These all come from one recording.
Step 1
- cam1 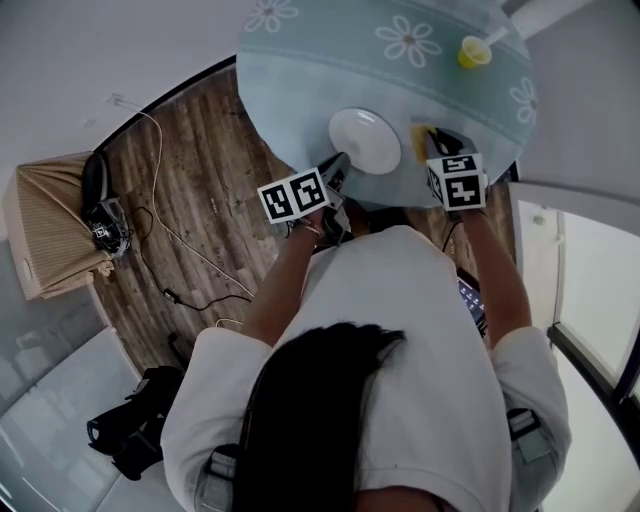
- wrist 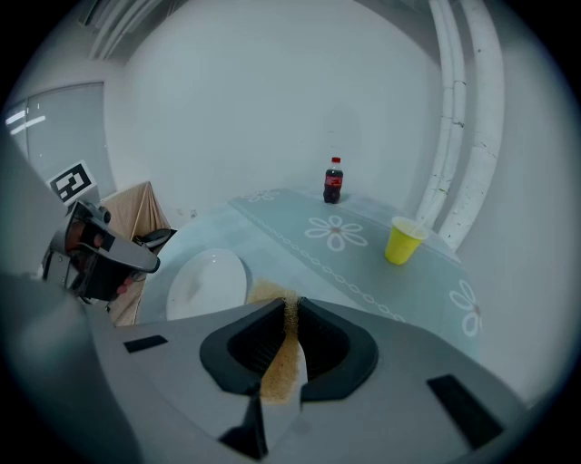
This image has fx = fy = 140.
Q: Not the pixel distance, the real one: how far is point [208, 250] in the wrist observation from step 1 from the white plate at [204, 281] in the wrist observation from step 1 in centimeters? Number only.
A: 6.8
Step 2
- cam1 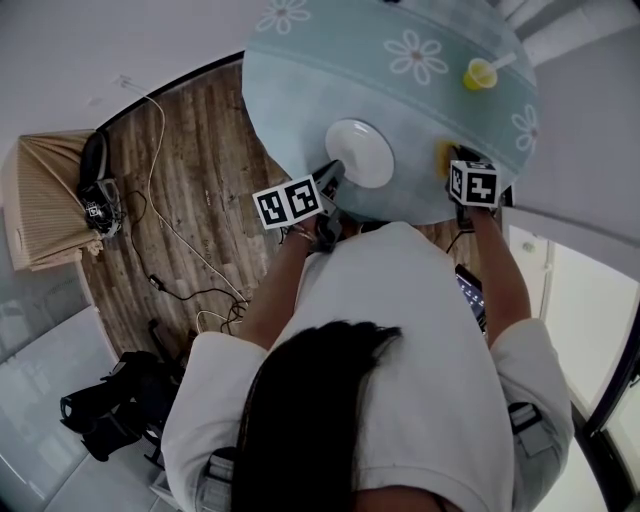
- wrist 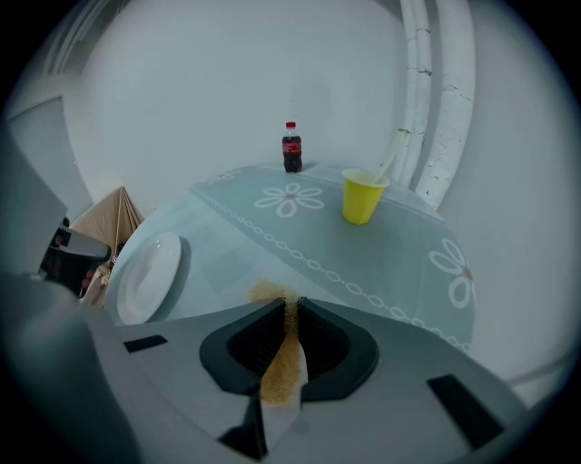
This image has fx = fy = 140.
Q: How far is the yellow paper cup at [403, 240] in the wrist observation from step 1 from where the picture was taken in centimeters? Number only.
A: 20.1
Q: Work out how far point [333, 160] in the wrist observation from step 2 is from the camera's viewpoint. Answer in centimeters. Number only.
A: 69.4
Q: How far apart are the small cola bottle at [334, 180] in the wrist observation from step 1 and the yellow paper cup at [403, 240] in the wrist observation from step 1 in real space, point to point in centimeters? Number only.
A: 30.3
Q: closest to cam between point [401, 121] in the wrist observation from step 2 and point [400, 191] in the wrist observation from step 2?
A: point [400, 191] in the wrist observation from step 2
